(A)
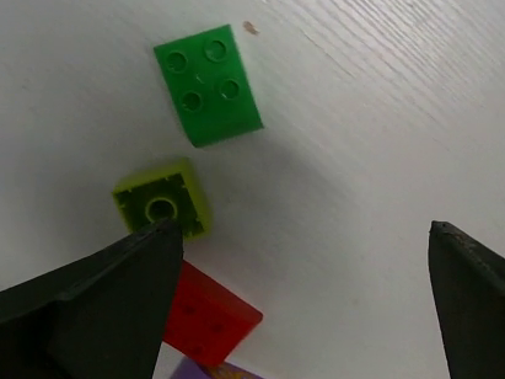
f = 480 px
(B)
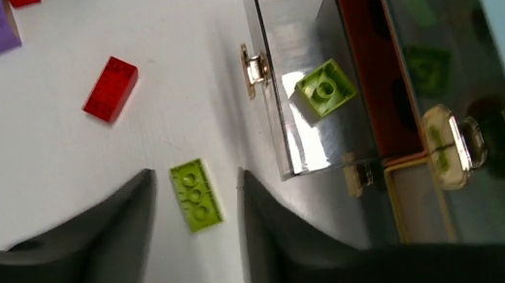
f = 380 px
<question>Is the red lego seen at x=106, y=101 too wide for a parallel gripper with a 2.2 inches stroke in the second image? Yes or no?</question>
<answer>no</answer>
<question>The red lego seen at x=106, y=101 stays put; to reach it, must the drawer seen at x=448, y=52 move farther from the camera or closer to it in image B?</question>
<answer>farther</answer>
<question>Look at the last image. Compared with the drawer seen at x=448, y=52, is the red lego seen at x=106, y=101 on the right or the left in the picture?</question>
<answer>left</answer>
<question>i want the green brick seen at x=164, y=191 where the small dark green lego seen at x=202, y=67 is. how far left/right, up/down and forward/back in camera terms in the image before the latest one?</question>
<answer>0.8 inches right, then 1.9 inches up, then 0.5 inches back</answer>
